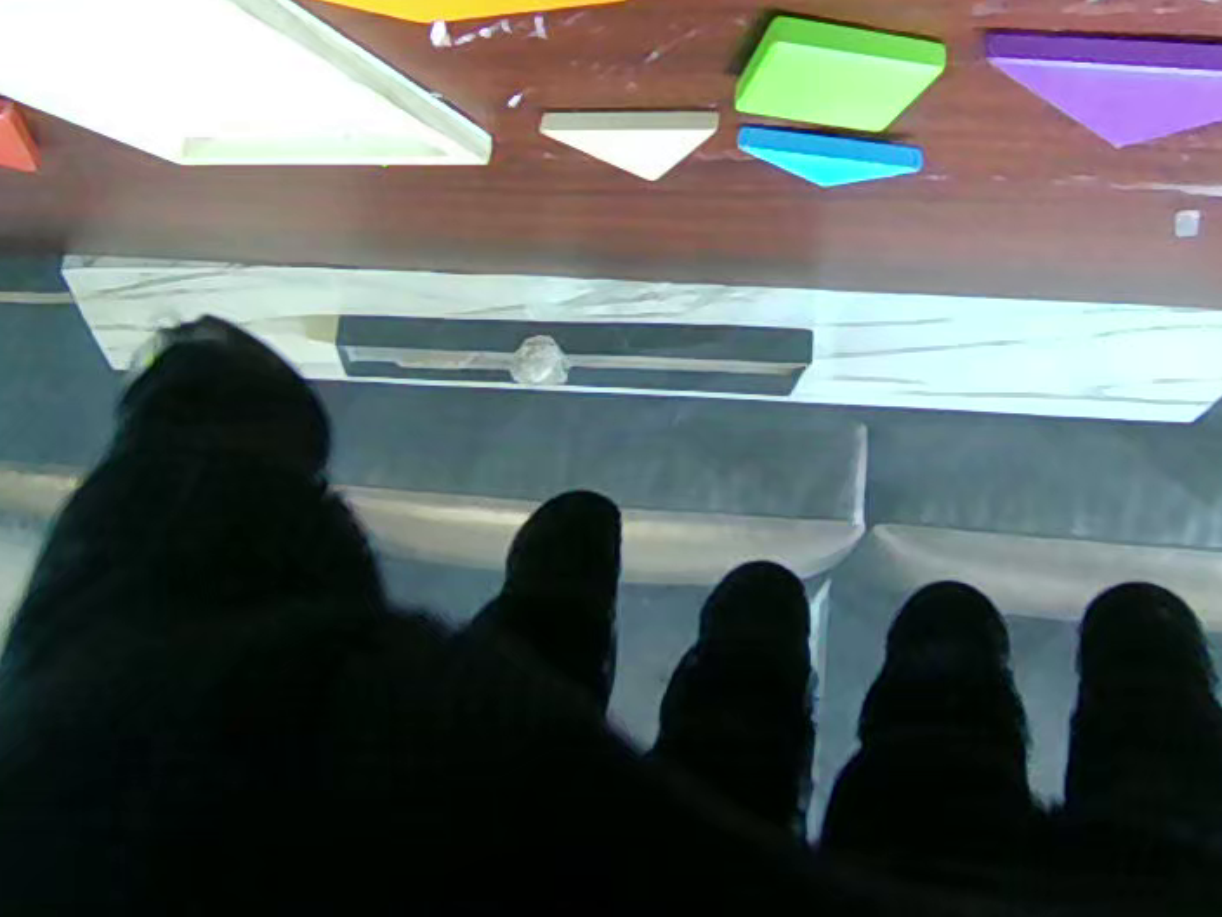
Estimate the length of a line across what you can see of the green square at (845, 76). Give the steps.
Actual span ≈ 5.1 cm
Endpoints: (750, 61), (925, 90)
Span in the image = √((925 − 750)² + (90 − 61)²) = 177 px
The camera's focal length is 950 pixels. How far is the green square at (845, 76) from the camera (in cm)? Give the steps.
Distance from the camera = focal length × actual span ÷ span in the image = 950 × 5.1 ÷ 177 = 27.4 cm
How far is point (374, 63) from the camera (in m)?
0.298
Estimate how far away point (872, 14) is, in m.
0.241
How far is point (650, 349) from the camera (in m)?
0.685
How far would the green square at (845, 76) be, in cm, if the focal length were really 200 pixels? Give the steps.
Distance from the camera = focal length × actual span ÷ span in the image = 200 × 5.1 ÷ 177 = 5.8 cm
